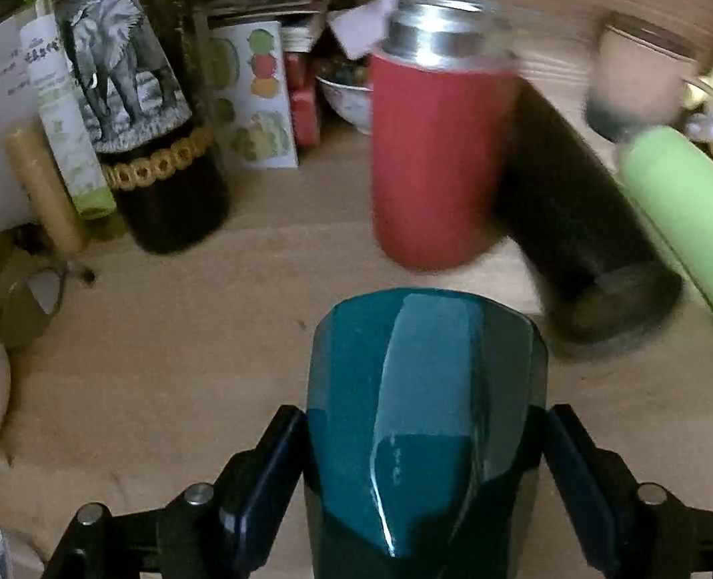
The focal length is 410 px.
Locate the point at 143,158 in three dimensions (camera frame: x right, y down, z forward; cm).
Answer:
(-10.9, -6.5, 17.8)

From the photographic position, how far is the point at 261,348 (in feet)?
0.60

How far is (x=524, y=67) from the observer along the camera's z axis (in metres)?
0.32

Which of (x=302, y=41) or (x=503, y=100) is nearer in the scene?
(x=503, y=100)

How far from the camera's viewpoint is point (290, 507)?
135 millimetres

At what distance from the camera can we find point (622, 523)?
55mm

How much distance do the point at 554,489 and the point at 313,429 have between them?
3.87 inches

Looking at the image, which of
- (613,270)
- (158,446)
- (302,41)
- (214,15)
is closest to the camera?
(613,270)

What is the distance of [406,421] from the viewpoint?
8.5cm

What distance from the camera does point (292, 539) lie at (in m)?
0.13

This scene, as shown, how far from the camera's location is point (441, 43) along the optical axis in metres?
0.12

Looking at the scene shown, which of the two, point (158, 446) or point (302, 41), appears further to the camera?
point (302, 41)

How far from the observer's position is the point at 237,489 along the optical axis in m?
0.08

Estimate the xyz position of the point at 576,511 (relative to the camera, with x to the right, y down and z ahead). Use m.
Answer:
(0.047, 0.050, 0.072)

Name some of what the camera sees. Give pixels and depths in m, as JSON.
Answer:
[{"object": "wine bottle", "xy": [141, 77], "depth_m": 0.150}, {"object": "red flask", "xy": [441, 144], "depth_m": 0.147}, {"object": "black flask", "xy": [587, 224], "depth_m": 0.145}]

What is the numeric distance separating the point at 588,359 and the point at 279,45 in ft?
0.79

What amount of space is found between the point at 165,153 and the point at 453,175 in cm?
14.1

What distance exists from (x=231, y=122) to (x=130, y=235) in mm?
101
